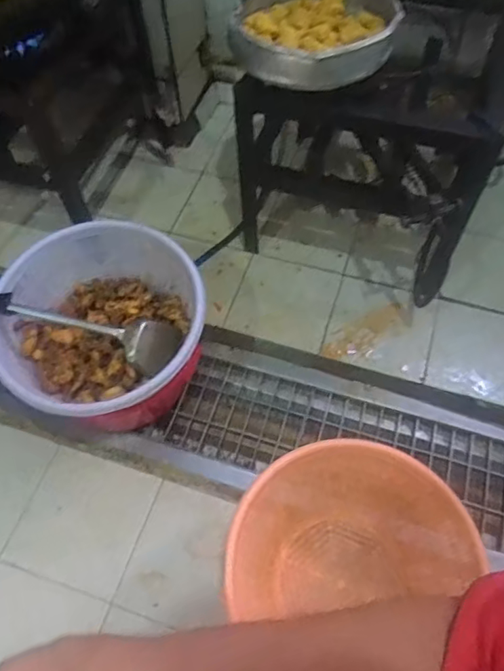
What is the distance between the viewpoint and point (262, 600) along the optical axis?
1.135 metres

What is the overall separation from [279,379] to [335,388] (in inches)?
6.58

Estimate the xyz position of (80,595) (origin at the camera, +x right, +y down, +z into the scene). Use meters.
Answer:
(-0.409, 0.620, 1.290)

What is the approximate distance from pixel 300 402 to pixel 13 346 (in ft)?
2.596

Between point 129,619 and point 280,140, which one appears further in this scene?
point 280,140

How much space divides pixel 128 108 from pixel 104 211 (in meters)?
0.368

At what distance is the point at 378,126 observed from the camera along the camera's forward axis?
154.3 centimetres

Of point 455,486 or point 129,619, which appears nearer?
point 129,619

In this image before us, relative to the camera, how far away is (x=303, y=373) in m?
1.593

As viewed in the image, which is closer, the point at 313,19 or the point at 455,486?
the point at 313,19

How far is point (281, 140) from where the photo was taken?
69.36 inches

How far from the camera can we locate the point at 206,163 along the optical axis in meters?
1.976

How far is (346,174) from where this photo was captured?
199.7 cm

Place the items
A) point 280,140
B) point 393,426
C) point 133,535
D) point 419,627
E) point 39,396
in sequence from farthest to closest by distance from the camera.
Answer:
point 280,140 > point 393,426 > point 133,535 > point 39,396 > point 419,627

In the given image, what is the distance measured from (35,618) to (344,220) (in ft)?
4.742

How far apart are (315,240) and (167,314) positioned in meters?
0.685

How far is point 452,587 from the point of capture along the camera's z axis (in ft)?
3.807

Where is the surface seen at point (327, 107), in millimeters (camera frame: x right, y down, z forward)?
(233, -699, 1606)

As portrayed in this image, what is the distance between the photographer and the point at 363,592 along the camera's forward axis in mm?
1242

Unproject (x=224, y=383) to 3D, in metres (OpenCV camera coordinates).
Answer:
(-0.080, 0.142, 1.586)

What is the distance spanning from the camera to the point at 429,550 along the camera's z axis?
46.77 inches

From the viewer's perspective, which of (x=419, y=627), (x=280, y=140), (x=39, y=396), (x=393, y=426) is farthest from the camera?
(x=280, y=140)

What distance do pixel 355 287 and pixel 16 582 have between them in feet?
3.986
